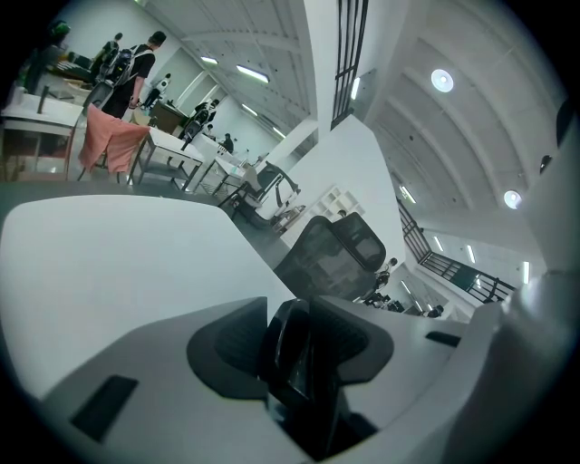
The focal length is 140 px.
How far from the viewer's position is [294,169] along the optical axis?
351.0cm

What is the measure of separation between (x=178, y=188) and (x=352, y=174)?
11.948ft

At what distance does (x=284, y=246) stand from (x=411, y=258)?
546.8 centimetres

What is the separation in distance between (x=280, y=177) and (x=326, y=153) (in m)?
1.897

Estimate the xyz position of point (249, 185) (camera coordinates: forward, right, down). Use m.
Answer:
(1.803, -0.524, -0.585)

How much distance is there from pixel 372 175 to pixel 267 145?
15.407ft

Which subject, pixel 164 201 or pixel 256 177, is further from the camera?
pixel 256 177

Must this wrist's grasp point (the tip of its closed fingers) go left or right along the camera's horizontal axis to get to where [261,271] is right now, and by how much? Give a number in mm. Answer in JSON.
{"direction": "left", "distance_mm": 92}

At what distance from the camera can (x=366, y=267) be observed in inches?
26.55

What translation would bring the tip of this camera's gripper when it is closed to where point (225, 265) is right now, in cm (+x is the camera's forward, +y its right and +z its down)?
(21.9, -16.9, 4.5)

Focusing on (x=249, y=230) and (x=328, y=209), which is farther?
(x=328, y=209)

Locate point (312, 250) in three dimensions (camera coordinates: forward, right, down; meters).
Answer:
(0.695, 0.124, 0.117)

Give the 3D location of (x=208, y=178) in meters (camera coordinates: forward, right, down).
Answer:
(2.682, -1.731, -1.075)

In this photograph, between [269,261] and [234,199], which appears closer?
[269,261]

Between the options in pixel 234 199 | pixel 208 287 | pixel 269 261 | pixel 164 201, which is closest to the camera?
pixel 208 287

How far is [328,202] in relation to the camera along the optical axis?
10.706 feet

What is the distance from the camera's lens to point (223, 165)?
2.066m

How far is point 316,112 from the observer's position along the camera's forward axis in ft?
7.086

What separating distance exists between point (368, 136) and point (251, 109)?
498.8cm

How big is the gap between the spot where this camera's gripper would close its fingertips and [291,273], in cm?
60.8

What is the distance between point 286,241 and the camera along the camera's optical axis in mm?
3077

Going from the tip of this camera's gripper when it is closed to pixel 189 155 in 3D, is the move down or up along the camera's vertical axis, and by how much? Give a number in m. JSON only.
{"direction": "up", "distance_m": 0.905}

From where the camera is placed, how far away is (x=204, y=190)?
216.0 cm

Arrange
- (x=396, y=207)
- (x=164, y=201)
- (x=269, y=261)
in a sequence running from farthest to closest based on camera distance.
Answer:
(x=396, y=207), (x=269, y=261), (x=164, y=201)

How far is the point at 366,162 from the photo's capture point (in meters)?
3.077

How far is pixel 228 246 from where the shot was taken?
1.282 ft

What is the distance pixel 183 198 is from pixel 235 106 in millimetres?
5821
